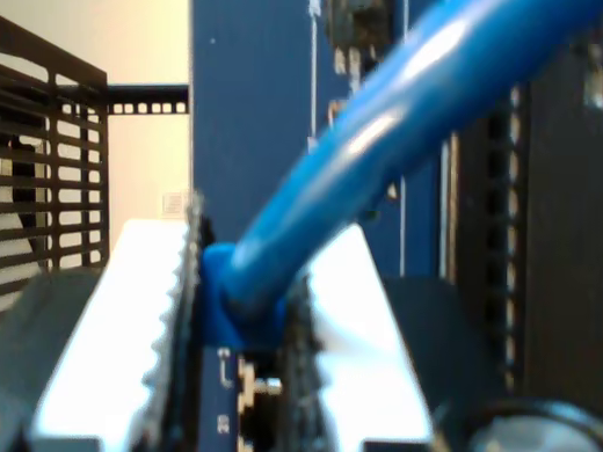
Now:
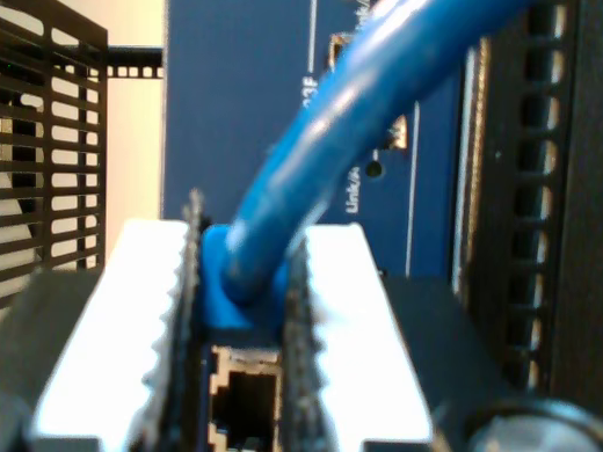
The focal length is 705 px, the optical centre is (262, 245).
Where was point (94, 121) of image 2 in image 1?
[96, 159]
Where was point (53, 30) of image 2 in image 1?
[57, 76]
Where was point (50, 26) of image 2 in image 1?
[54, 72]
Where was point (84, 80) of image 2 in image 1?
[85, 121]
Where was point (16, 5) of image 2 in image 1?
[22, 55]
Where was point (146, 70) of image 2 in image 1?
[141, 106]
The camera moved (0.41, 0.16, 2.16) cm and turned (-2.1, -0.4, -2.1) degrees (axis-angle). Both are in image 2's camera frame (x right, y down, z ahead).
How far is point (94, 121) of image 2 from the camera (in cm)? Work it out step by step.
Same point in image 1: (96, 159)
Lens distortion: small
Without the rotation = (96, 159) rotated by (2.1, 0.4, 2.1) degrees = (104, 127)
Shift in x = 104 - 94 = 10 px
Pixels from centre = 104 - 262 = -158 px
Depth = (focal length * move right - pixels from centre * move ahead) / shift = (705 * 0.41 - (-158) * 2.16) / 10 = (289.05 - (-341.28)) / 10 = 630.33 / 10 = 63.0 cm
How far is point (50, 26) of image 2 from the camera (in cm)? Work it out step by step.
Same point in image 1: (54, 72)
Lens distortion: small
Without the rotation = (54, 72) rotated by (2.1, 0.4, 2.1) degrees = (64, 37)
Shift in x = 64 - 50 = 14 px
Pixels from centre = 64 - 262 = -198 px
Depth = (focal length * move right - pixels from centre * move ahead) / shift = (705 * 0.41 - (-198) * 2.16) / 14 = (289.05 - (-427.68)) / 14 = 716.73 / 14 = 51.2 cm
